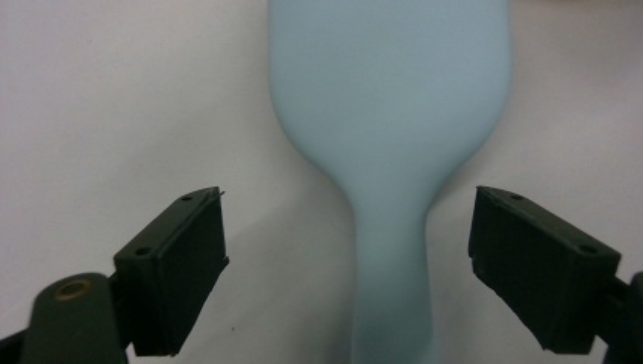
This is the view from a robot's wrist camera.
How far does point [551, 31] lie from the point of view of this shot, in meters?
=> It's about 0.135 m away.
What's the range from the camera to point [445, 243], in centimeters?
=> Somewhere near 12.5 cm.
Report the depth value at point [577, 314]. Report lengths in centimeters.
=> It's about 6.5 cm away.
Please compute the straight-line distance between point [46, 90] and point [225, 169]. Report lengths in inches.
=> I'd say 3.8 in.
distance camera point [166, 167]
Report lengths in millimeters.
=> Roughly 142 mm from the viewpoint.
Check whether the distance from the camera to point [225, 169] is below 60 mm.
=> nope
